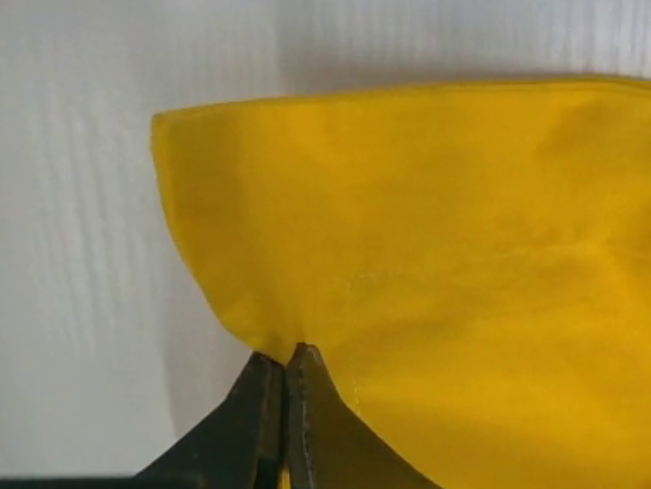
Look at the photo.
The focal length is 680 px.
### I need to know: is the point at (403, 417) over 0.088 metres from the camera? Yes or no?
Yes.

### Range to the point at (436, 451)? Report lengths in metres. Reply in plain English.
From the viewpoint of this photo, the point at (436, 451) is 0.177 metres away.

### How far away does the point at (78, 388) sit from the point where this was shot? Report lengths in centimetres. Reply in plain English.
The depth of the point at (78, 388) is 19.9 centimetres.

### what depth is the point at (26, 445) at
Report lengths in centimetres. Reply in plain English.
The point at (26, 445) has a depth from the camera of 20.7 centimetres.

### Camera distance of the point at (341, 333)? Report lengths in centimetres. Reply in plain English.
Measured from the camera, the point at (341, 333) is 16.3 centimetres away.

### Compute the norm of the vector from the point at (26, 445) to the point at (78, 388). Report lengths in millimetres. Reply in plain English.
The point at (78, 388) lies at a distance from the point at (26, 445) of about 30 millimetres.

